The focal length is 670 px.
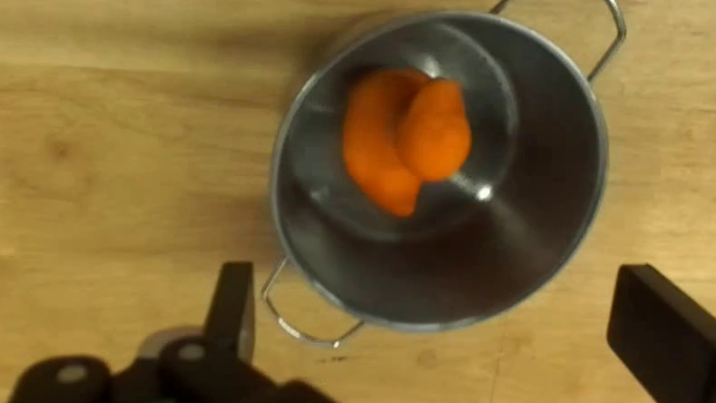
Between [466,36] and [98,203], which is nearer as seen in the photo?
[466,36]

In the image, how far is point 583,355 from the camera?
291 mm

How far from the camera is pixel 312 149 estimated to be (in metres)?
0.239

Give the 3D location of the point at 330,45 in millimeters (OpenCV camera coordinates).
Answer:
(-10, -55, 236)

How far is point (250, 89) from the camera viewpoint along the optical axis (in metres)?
0.240

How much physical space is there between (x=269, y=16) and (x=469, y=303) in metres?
0.118

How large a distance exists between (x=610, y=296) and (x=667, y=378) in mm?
147

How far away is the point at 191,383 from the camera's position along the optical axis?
0.104 metres

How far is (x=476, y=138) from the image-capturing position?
0.244 m

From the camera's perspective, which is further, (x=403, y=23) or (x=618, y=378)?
(x=618, y=378)

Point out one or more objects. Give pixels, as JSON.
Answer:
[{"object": "nearby wire handle", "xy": [283, 325]}, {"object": "orange rubber duck", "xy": [402, 143]}]

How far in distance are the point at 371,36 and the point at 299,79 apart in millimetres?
63

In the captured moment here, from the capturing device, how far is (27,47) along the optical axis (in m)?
0.227

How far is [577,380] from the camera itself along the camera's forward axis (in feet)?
0.968

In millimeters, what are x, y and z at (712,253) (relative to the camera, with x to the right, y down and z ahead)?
(142, 21, 279)

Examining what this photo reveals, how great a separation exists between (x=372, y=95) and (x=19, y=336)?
6.96 inches

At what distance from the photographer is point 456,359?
286mm
